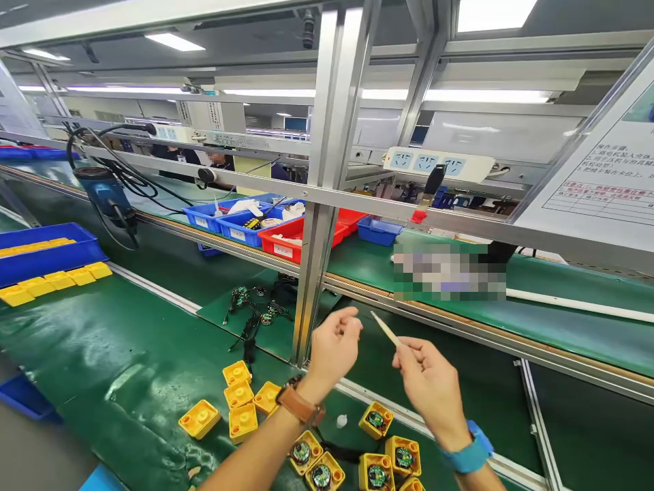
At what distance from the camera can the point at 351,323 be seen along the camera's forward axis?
0.34 metres

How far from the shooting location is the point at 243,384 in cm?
57.9

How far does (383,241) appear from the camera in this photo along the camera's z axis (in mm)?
590

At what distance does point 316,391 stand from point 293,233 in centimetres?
35.2

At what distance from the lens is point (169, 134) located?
60.4 centimetres

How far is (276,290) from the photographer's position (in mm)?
967

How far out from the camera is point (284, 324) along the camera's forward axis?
778 millimetres

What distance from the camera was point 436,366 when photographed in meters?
0.28

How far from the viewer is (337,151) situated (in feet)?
0.84

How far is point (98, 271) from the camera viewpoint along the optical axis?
1050mm

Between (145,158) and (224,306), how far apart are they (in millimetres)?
706

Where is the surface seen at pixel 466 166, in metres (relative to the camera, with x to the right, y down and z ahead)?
(0.228, -0.170, 0.348)

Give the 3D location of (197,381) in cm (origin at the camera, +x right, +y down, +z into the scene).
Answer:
(-38.6, 53.8, 63.2)

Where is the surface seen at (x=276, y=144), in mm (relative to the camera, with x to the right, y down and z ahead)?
(-121, -318, 515)
